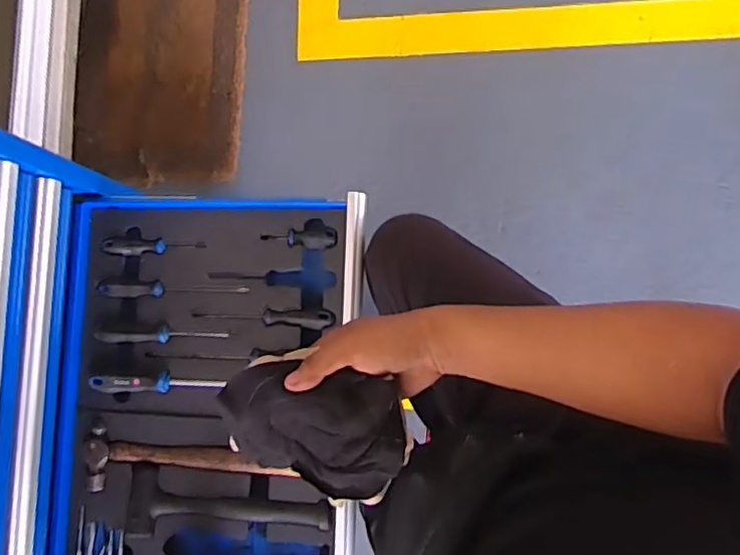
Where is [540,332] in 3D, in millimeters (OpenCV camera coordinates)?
(128, 41, 459)

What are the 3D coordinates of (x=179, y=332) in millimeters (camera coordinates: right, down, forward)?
(-262, 75, 837)

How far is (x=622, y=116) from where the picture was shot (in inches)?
55.41

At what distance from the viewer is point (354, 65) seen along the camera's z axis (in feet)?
4.944

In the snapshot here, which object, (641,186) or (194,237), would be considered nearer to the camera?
(194,237)

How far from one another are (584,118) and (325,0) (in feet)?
2.322

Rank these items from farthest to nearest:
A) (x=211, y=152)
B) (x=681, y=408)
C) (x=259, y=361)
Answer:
1. (x=211, y=152)
2. (x=259, y=361)
3. (x=681, y=408)

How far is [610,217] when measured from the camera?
142.4cm

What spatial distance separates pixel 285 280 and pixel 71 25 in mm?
1217

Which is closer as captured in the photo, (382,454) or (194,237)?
(382,454)

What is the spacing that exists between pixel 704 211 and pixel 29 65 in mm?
1651

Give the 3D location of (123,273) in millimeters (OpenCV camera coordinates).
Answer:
(-347, -5, 856)

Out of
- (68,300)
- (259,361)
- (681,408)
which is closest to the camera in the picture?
(681,408)

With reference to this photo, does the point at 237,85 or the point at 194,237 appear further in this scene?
the point at 237,85

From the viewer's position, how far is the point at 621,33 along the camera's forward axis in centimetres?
143.3

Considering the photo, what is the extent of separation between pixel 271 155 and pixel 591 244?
2.650 ft

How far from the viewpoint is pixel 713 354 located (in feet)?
1.283

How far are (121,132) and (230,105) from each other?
0.955 ft

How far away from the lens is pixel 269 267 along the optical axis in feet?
2.734

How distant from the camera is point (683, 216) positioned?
1394 mm

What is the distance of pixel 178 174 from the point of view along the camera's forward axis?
1523 mm

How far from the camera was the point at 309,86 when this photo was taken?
1.526 metres

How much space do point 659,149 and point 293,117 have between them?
874mm
